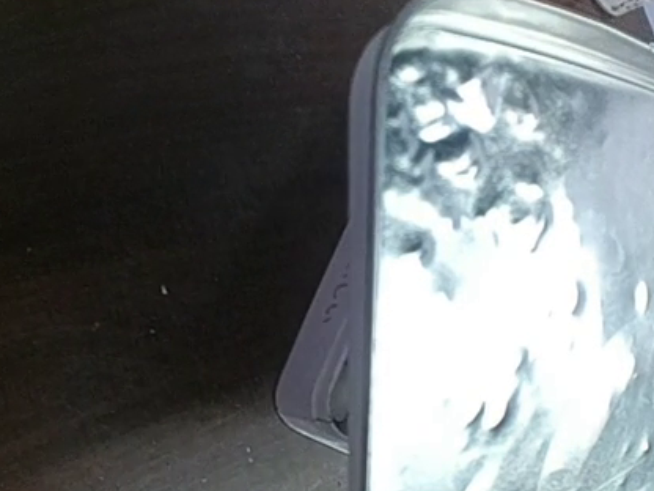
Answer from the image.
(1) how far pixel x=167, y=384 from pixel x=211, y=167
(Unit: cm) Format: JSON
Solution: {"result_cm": 11.7}
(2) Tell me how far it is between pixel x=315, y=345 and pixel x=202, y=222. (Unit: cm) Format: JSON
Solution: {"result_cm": 8.7}
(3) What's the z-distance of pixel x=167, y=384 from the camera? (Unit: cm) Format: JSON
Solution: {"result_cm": 24.9}
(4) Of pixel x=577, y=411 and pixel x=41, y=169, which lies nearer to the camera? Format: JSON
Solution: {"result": "pixel x=577, y=411"}
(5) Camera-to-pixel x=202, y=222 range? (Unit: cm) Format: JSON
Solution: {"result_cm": 27.4}
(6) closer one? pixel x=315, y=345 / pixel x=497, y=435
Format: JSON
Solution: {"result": "pixel x=497, y=435"}
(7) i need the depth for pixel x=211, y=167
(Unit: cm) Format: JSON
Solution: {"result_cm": 28.2}
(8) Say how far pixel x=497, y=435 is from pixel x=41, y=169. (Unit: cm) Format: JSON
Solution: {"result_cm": 23.7}
